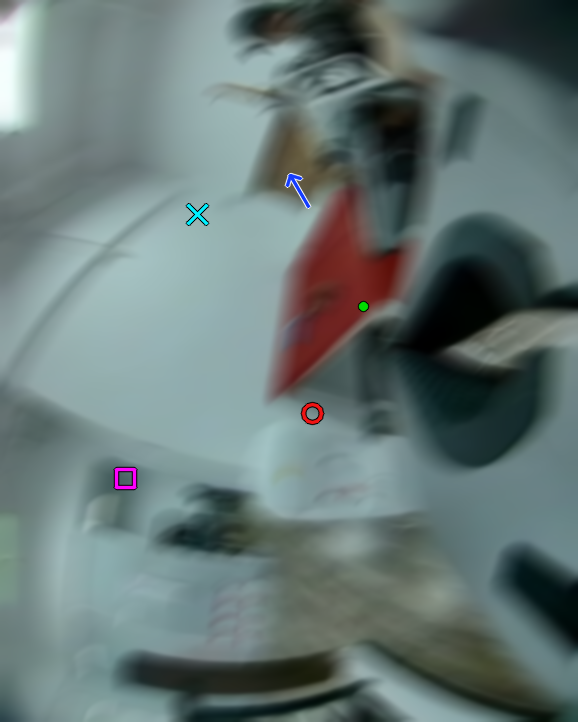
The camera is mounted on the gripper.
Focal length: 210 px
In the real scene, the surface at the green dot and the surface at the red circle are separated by 74 cm, point to point.
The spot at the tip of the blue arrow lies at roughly 180 cm from the camera.
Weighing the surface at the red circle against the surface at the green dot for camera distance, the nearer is the surface at the green dot.
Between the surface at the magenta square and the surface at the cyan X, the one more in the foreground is the surface at the cyan X.
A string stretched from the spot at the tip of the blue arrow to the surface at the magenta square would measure 653 cm.
